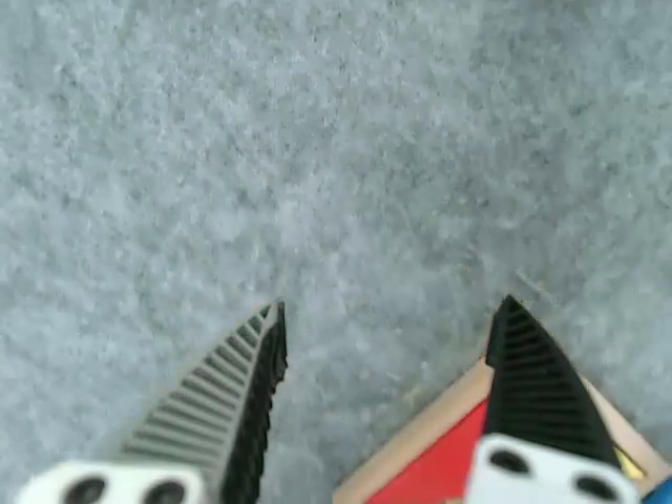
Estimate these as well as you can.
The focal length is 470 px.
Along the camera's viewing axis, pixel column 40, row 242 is 7in out.
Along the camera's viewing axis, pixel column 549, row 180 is 7in out.
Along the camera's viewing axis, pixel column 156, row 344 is 7in out.
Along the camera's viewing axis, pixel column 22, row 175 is 6in out.
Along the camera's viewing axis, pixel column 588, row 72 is 7in out.
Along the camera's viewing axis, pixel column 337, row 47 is 6in out.
